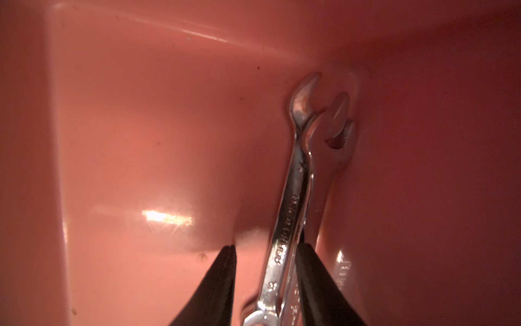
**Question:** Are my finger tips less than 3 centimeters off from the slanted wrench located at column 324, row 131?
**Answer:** no

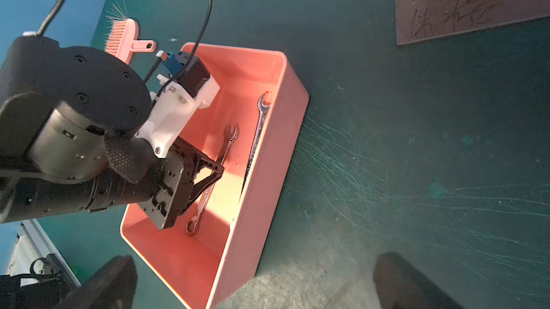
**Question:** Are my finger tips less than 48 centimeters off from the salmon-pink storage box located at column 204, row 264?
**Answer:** yes

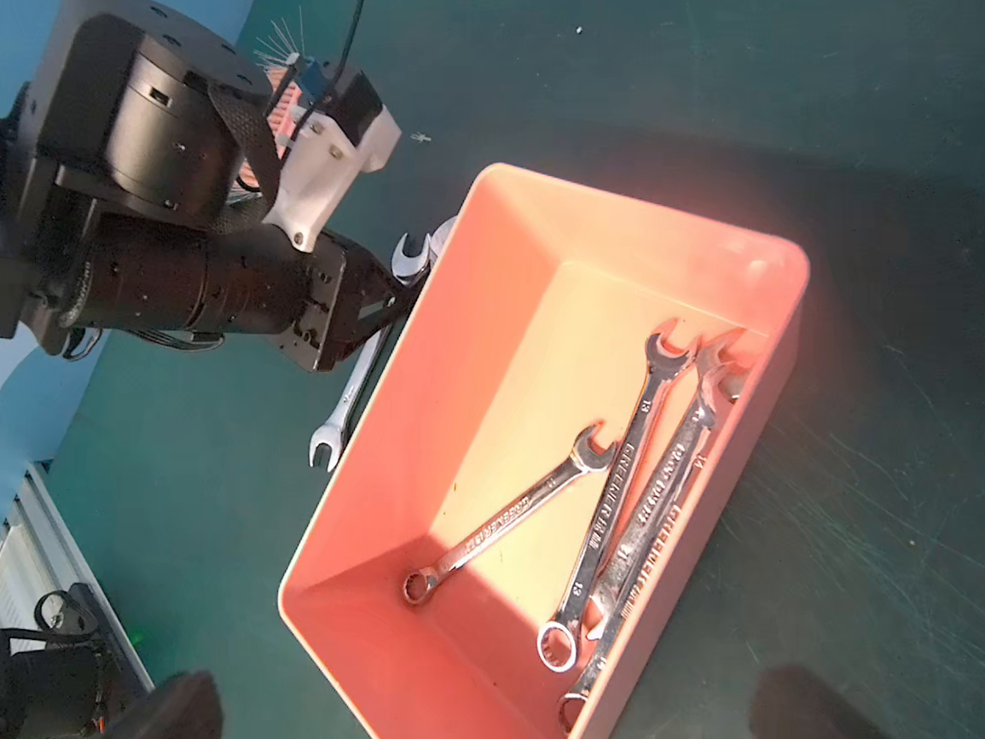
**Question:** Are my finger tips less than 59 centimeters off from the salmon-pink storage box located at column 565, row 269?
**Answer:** yes

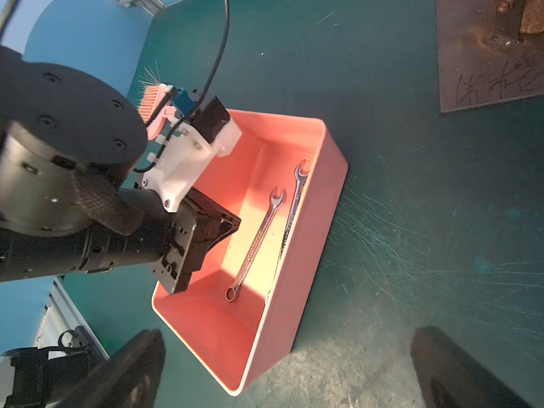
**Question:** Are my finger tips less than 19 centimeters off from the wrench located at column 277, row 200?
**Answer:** no

